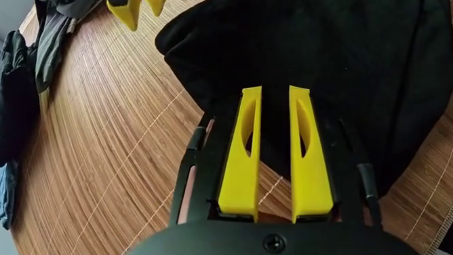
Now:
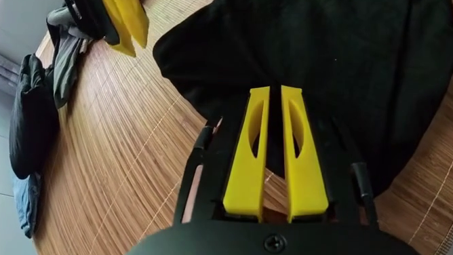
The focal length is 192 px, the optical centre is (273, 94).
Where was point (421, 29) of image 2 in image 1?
[425, 50]
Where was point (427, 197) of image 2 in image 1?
[420, 202]
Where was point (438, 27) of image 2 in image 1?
[440, 50]
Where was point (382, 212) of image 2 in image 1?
[383, 214]
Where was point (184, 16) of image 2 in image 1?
[187, 6]
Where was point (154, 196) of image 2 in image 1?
[150, 197]
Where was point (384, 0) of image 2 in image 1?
[394, 18]
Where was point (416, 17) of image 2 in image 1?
[421, 38]
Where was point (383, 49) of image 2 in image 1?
[390, 66]
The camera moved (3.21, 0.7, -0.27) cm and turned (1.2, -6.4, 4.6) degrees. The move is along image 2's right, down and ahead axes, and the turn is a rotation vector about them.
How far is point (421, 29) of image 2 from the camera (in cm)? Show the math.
Same point in image 1: (425, 50)
Lens distortion: too large to triangulate
Depth ≈ 15.8 cm
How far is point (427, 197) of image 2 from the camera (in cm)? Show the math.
Same point in image 1: (420, 202)
Lens distortion: too large to triangulate
Depth ≈ 12.4 cm
